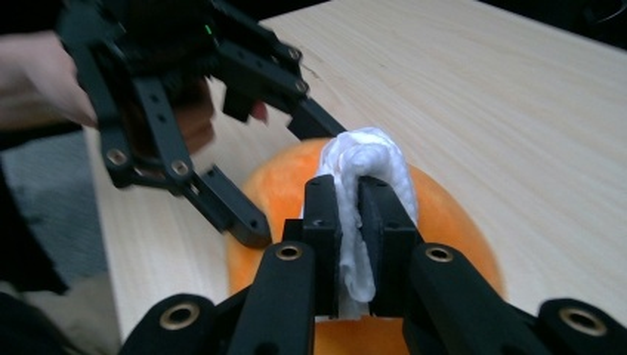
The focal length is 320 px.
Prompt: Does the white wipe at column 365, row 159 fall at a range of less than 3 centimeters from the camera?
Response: no

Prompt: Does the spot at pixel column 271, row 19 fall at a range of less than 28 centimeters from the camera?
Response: no

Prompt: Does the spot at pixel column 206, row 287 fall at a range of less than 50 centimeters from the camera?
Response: yes

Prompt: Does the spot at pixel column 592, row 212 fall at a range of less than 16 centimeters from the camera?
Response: no

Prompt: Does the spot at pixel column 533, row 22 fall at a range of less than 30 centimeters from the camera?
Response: no

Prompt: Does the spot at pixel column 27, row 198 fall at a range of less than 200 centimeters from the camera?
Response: yes

